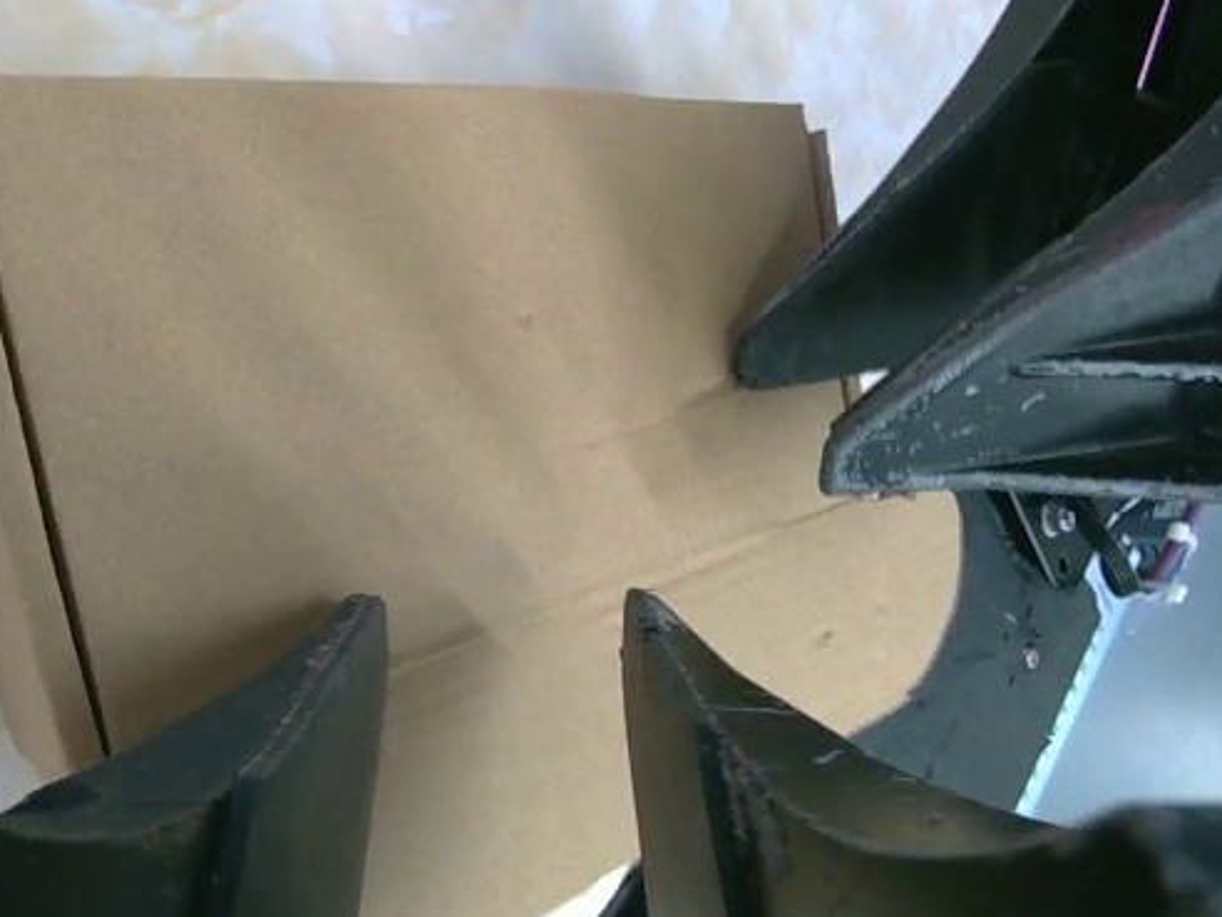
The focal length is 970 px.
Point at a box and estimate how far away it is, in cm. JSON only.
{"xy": [276, 349], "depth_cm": 14.4}
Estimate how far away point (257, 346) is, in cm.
14.2
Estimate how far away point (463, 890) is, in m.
0.157
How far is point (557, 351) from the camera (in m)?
0.174
